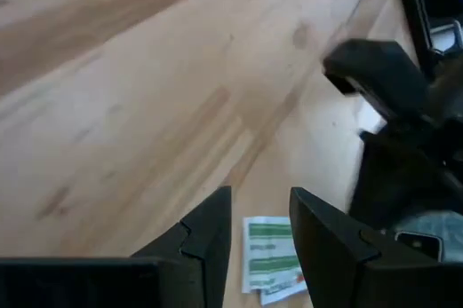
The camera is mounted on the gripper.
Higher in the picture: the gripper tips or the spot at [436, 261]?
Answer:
The gripper tips are higher in the picture.
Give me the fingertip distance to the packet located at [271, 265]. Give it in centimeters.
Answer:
About 8.6 cm straight-line.
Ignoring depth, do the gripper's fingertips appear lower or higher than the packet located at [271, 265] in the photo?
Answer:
In the photo, the gripper's fingertips appear higher than the packet located at [271, 265].
